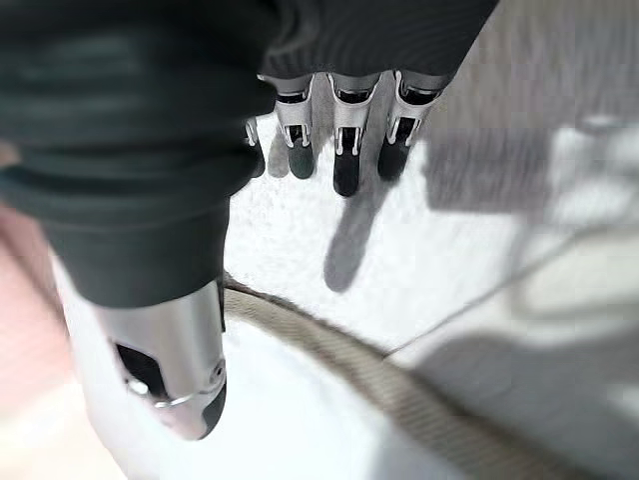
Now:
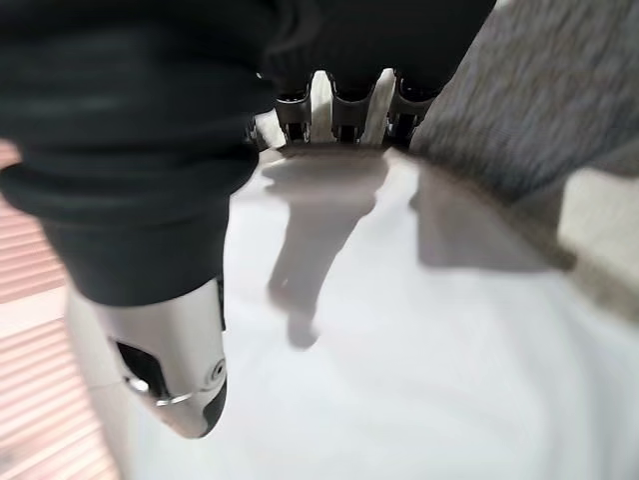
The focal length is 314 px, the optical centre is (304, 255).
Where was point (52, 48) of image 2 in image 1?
on the gripper
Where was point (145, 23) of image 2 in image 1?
on the gripper
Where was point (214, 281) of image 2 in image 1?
on the gripper
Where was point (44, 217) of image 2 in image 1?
on the gripper
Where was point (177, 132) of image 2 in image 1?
on the gripper
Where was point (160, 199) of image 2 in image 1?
on the gripper
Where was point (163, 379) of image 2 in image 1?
on the gripper
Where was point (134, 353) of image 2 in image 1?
on the gripper
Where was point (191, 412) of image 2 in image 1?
on the gripper
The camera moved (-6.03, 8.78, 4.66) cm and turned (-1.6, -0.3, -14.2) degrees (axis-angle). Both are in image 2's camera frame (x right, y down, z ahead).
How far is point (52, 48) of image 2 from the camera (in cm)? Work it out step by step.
Same point in image 1: it moves with the camera, so can't triangulate
Estimated depth ≈ 4.0 cm
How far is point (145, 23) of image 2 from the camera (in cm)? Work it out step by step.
Same point in image 1: it moves with the camera, so can't triangulate
Estimated depth ≈ 4.0 cm
